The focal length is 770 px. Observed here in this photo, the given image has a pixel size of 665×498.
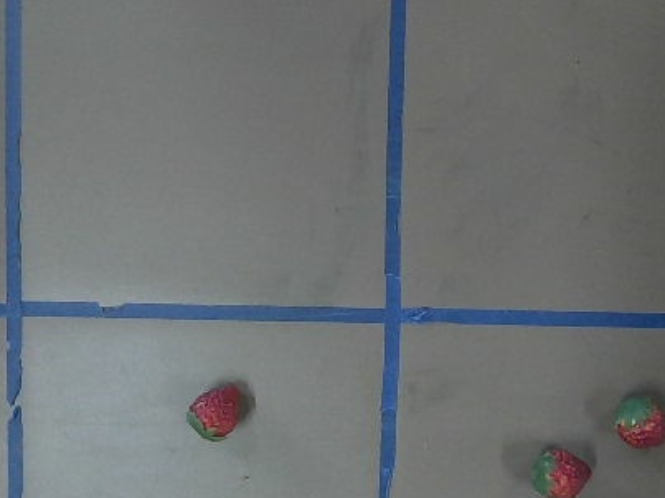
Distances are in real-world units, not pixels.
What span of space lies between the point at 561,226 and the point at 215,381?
9.62 inches

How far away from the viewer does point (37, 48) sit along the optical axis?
1.641 feet

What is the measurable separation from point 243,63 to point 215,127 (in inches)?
1.72

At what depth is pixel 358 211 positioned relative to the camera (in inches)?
19.32

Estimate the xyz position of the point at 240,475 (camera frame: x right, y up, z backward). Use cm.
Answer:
(-6.0, -14.8, -49.8)

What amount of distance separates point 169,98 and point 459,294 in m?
0.221

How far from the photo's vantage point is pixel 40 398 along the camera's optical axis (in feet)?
1.655

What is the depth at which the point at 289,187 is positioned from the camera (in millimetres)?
493

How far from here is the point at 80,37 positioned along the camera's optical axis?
0.499m

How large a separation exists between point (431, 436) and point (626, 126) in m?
0.235

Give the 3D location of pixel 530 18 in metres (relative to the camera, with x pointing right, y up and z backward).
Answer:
(0.124, 0.144, -0.482)

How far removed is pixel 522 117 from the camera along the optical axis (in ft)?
1.586

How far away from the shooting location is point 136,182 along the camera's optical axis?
0.498m

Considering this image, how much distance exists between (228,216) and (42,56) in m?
0.152

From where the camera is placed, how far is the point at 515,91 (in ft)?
1.586

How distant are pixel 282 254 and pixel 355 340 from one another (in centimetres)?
7.2

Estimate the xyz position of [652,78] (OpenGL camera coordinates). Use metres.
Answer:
(0.202, 0.108, -0.478)

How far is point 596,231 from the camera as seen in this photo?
0.482 meters
